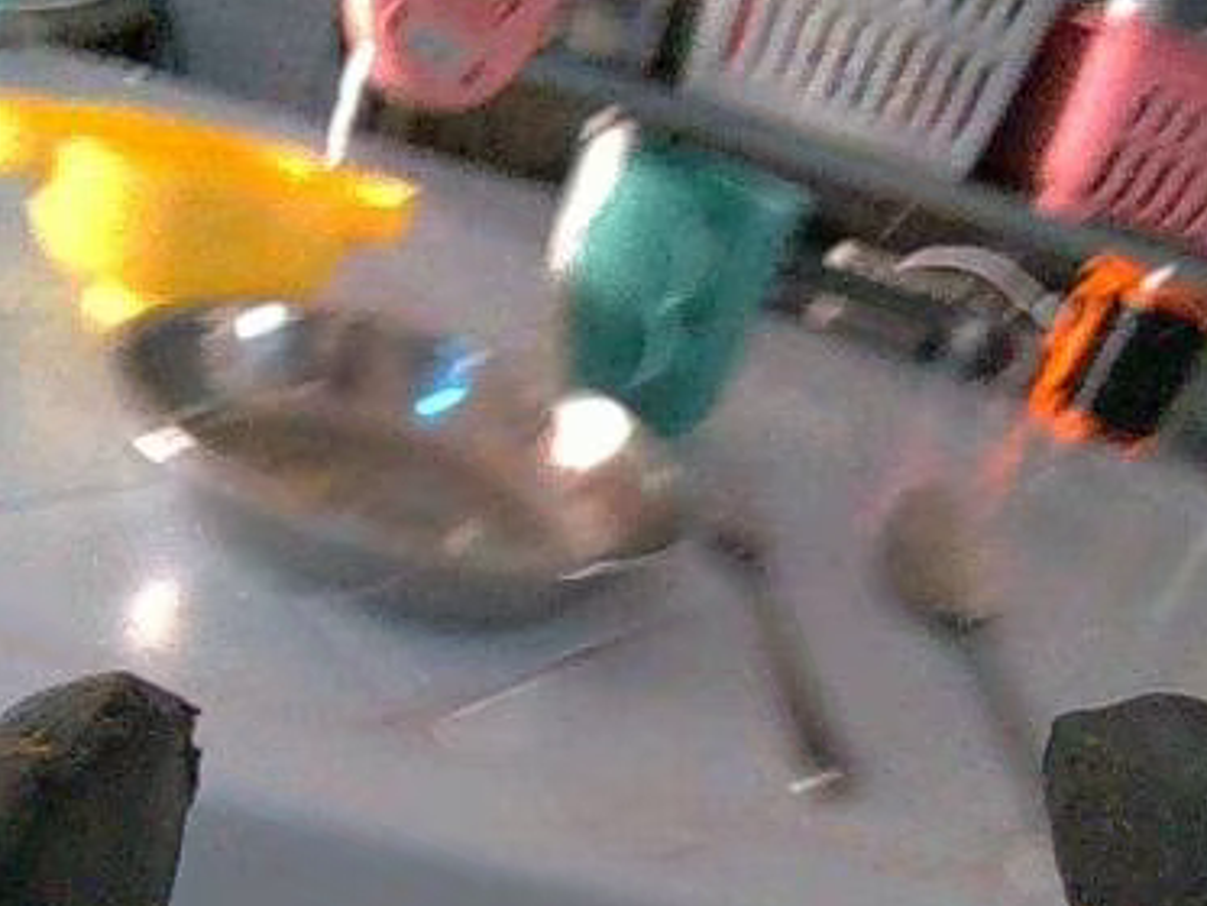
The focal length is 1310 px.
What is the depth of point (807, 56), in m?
0.88
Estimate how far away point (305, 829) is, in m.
0.25
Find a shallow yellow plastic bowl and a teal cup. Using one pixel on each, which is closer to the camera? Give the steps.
Shallow yellow plastic bowl: at (156, 208), depth ≈ 40.0 cm
Teal cup: at (668, 241), depth ≈ 44.3 cm
Depths: 40.0 < 44.3
Closer: shallow yellow plastic bowl
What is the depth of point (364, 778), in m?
0.25
